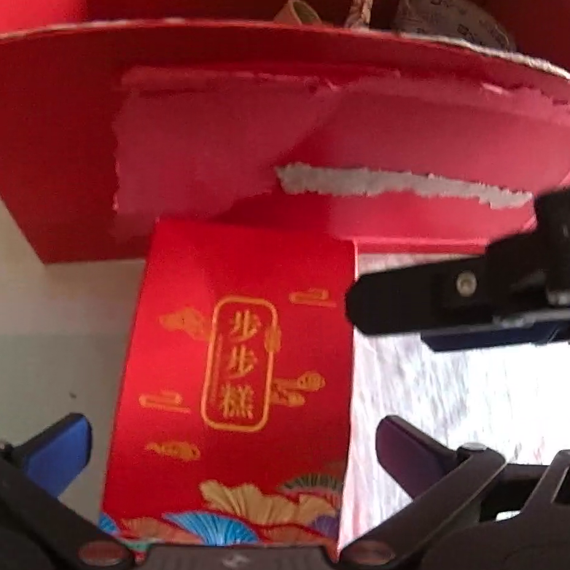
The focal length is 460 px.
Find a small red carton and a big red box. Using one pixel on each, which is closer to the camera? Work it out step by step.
Small red carton: pixel (243, 378), depth ≈ 15.3 cm
Big red box: pixel (225, 84), depth ≈ 11.8 cm
Depths: 11.8 < 15.3
Answer: big red box
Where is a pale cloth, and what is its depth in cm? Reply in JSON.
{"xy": [470, 390], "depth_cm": 19.8}
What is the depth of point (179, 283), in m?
0.164
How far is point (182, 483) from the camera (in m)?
0.139
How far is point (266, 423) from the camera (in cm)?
14.8
